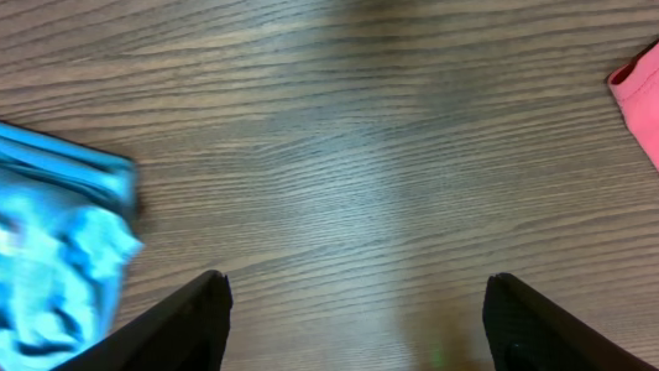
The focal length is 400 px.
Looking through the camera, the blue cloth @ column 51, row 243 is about 10 in away.
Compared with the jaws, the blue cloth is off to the left.
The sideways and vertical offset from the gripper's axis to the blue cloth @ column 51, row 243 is 8 in left and 4 in down.
